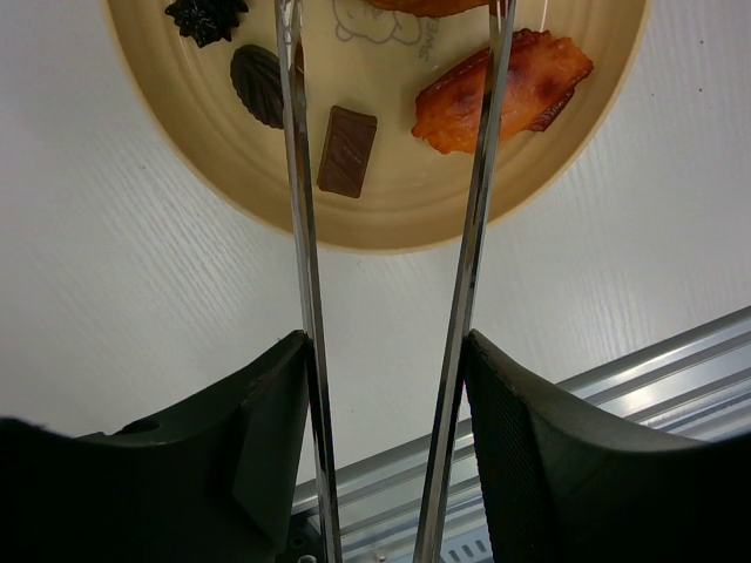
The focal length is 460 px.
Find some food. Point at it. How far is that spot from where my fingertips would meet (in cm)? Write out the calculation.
Where the fingertips would meet: pixel (384, 341), depth ≈ 14.9 cm
Food: pixel (350, 135), depth ≈ 19.6 cm
Ahead = object depth - fingertip depth = 19.6 - 14.9 = 4.7 cm
Right of the fingertips ≈ -1.4 cm
Down from the fingertips ≈ -8.2 cm
Total distance = √(ahead² + right² + down²) = √(4.7² + (-1.4)² + (-8.2)²) = 9.6 cm
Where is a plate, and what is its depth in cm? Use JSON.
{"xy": [371, 58], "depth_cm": 19.3}
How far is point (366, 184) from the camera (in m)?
0.214
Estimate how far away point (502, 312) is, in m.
0.258
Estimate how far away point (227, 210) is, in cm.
22.0
